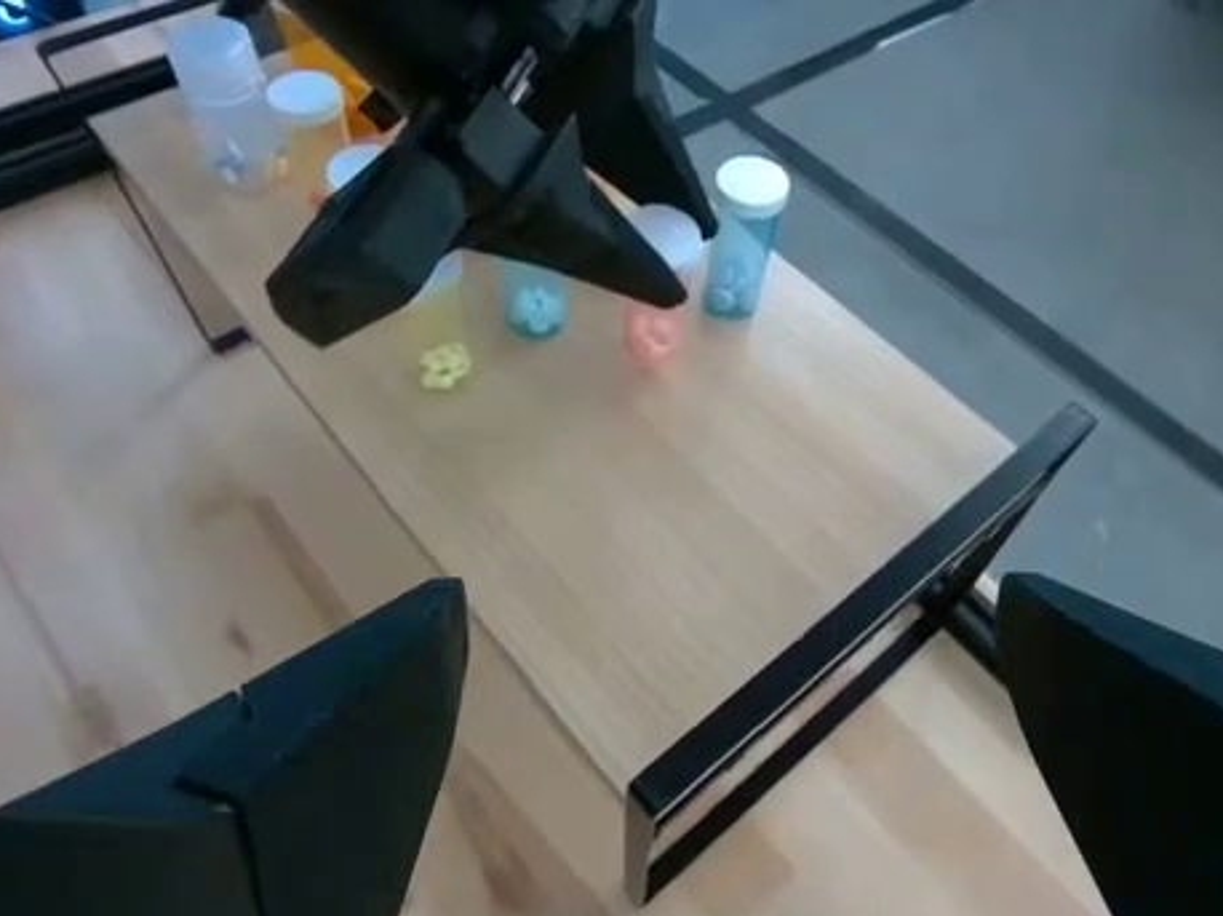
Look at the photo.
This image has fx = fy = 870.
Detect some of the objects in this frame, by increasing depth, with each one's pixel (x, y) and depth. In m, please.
black metal bracket: [719, 770], 0.235 m
white bottle cap: [668, 231], 0.280 m
white bottle cap: [343, 166], 0.295 m
wooden board: [639, 546], 0.295 m
white bottle cap: [212, 60], 0.330 m
clear plastic bottle: [214, 62], 0.330 m
wooden board: [137, 46], 0.654 m

